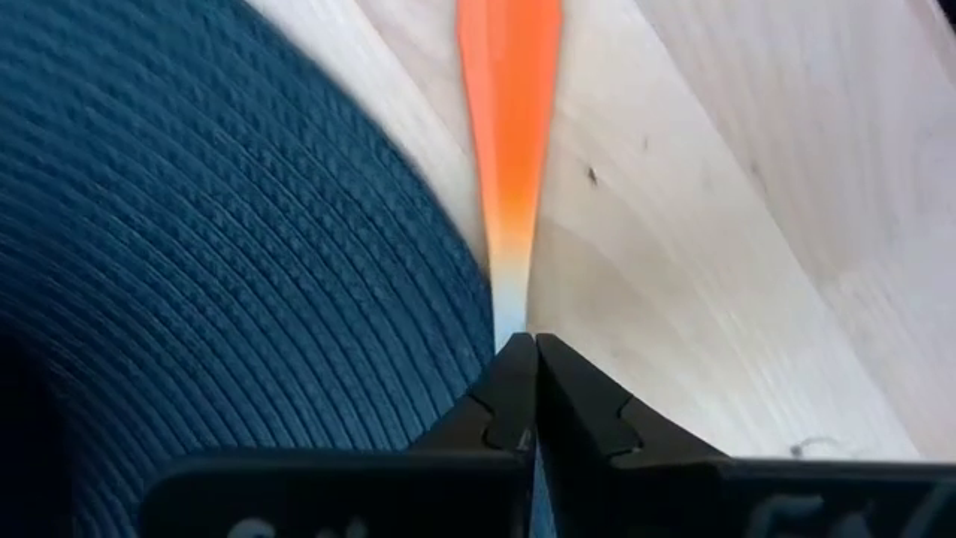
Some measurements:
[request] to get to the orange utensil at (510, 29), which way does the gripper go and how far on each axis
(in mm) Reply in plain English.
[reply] In the tool frame, the orange utensil at (510, 29) is offset from the fingertips by 4 mm left, 70 mm up and 24 mm forward.
